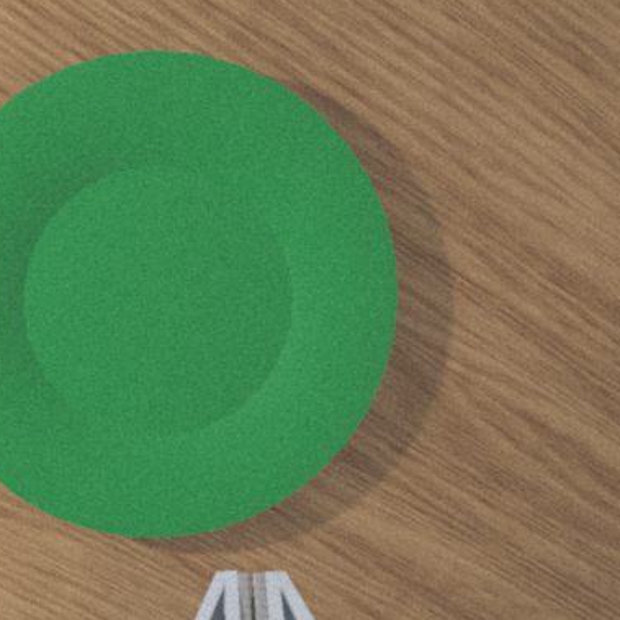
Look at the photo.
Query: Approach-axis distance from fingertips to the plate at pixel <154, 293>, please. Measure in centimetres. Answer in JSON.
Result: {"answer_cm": 21.3}
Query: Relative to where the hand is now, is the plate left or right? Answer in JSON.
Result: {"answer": "left"}
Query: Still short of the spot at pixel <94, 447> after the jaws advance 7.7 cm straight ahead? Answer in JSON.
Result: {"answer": true}
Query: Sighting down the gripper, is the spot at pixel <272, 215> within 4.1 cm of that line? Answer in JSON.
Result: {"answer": true}
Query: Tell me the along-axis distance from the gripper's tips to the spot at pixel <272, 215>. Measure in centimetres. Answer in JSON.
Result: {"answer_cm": 22.9}
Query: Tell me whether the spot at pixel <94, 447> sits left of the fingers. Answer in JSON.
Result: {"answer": true}
